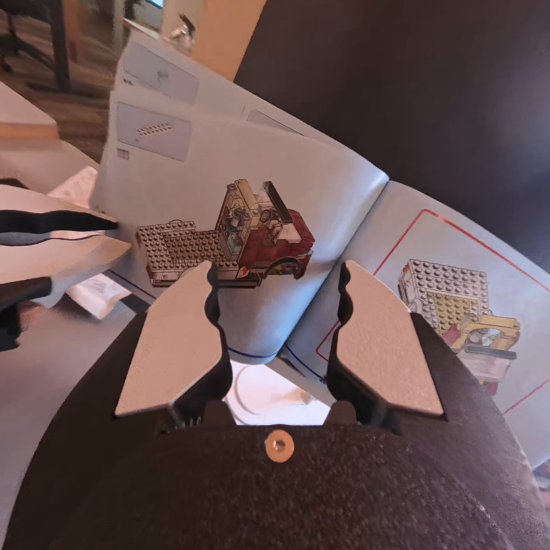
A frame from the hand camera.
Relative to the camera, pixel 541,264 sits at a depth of 12.9 centimetres.
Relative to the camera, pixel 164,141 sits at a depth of 15.2 centimetres.
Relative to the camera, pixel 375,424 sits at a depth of 6.4 centimetres.
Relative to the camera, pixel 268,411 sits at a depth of 28.9 centimetres.
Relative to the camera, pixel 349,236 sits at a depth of 14.0 centimetres.
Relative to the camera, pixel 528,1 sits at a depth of 10.7 centimetres.
